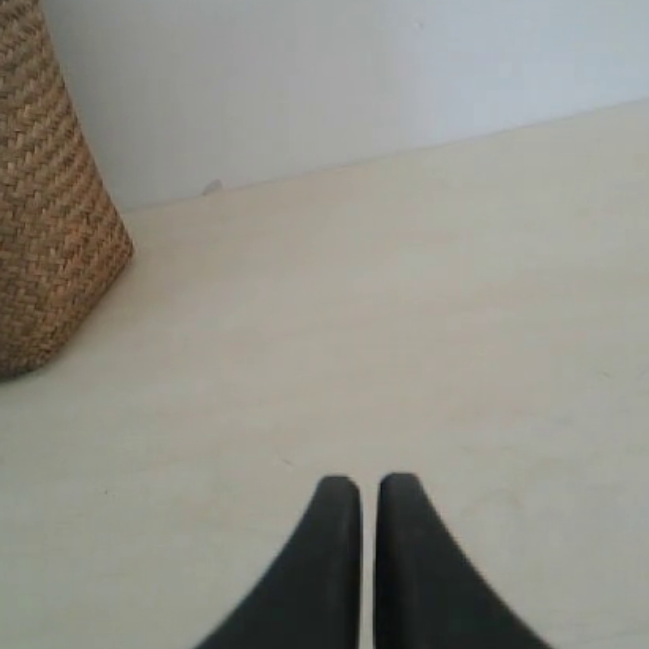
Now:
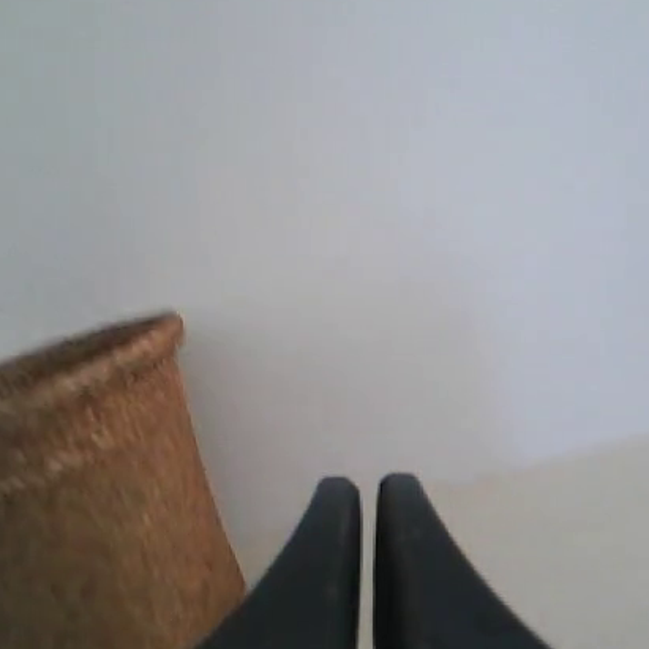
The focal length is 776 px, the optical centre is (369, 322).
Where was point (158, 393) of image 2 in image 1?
[12, 19]
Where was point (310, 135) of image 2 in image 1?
out of view
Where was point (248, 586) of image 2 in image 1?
[134, 251]
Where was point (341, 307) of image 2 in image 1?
out of view
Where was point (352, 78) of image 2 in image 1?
out of view
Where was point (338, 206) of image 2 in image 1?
out of view
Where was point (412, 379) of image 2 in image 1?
[317, 43]
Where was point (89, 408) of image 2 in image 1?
out of view
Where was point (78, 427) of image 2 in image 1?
out of view
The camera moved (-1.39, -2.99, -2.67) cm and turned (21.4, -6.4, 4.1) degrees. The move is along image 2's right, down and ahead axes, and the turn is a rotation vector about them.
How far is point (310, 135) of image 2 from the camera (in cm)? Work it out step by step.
Same point in image 1: out of view, so can't triangulate
Depth ≈ 63.7 cm
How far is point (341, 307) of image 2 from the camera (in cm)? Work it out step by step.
Same point in image 1: out of view, so can't triangulate
Depth ≈ 67.9 cm
